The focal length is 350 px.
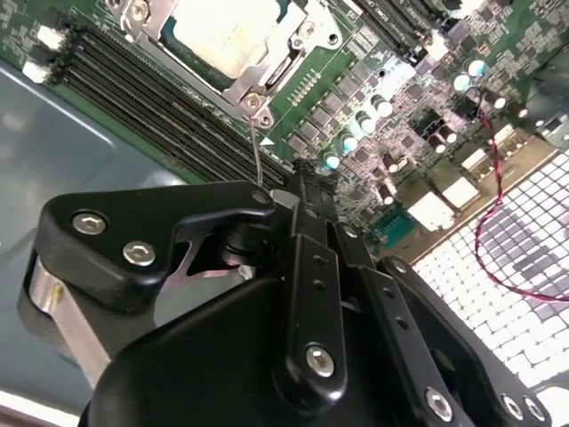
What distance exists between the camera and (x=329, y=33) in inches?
6.96

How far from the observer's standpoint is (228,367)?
0.061 m

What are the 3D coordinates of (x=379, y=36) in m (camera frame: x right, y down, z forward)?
(0.048, -0.088, 0.176)

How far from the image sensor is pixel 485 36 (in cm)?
17.8

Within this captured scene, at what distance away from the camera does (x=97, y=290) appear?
69 millimetres

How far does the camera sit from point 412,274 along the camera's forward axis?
0.381 ft

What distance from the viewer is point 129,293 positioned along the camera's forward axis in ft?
0.222

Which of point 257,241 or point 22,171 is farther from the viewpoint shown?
point 22,171

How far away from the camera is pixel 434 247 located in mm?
204

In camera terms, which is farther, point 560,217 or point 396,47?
point 396,47

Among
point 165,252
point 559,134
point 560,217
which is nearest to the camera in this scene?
point 165,252

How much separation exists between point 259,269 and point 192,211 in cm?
3.1

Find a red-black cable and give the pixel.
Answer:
[477,241]

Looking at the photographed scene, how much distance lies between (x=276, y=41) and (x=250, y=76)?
0.85 inches

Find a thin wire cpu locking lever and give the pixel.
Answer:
(256, 151)

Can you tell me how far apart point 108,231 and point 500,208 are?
7.32 inches

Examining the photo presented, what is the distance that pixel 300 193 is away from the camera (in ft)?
0.457

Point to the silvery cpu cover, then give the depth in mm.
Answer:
[260, 78], 183 mm

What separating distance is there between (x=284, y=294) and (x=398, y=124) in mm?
155

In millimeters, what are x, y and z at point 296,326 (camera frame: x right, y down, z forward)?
(3, 22, 67)
